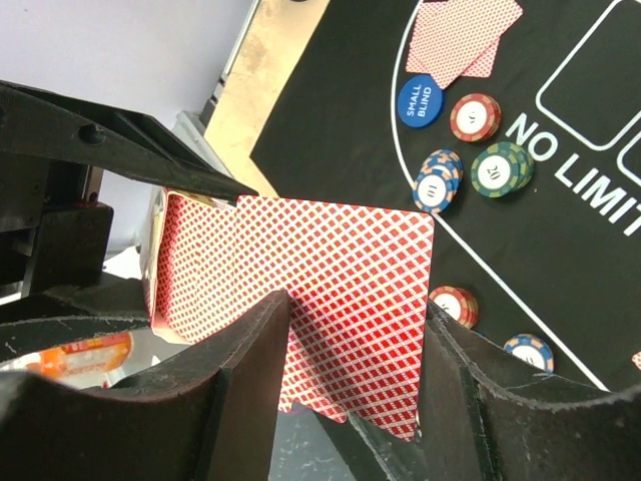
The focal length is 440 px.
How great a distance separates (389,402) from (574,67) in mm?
312

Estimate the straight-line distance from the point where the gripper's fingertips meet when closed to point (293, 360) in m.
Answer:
0.024

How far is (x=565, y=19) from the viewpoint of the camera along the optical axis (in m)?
0.322

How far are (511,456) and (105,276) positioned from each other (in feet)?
0.822

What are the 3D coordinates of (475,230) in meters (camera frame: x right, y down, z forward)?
(0.137, -0.008, 0.378)

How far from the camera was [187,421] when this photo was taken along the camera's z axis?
60mm

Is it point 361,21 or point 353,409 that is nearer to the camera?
point 353,409

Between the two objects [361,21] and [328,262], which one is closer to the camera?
[328,262]

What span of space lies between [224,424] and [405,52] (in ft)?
1.372

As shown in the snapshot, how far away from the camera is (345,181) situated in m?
0.479

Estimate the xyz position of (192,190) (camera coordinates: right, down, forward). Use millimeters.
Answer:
(-59, -23, 208)

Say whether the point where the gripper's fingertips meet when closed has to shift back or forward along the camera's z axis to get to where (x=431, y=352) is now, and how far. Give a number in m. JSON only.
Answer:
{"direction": "back", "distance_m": 0.043}

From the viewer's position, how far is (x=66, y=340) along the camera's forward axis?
0.207 m

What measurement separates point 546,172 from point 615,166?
0.158 feet

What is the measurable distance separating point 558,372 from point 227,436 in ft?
1.099

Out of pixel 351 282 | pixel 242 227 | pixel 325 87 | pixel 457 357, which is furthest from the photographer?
pixel 325 87

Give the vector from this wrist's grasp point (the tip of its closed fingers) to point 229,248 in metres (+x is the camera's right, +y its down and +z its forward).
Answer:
(-0.043, -0.025, 0.027)

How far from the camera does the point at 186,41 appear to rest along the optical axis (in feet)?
2.055

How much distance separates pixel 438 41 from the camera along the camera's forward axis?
1.298 feet

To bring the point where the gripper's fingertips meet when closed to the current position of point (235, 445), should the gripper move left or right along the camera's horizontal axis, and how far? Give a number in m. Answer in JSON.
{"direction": "left", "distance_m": 0.024}

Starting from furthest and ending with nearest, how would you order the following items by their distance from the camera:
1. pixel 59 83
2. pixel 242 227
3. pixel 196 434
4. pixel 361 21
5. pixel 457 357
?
pixel 59 83 → pixel 361 21 → pixel 242 227 → pixel 457 357 → pixel 196 434

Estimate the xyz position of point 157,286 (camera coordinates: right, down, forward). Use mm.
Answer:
(-75, 21, 207)

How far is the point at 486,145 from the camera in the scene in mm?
368

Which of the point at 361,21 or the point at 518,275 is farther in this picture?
the point at 361,21

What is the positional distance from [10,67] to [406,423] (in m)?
0.624

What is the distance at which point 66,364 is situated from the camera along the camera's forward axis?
2.436 ft

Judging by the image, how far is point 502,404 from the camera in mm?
59
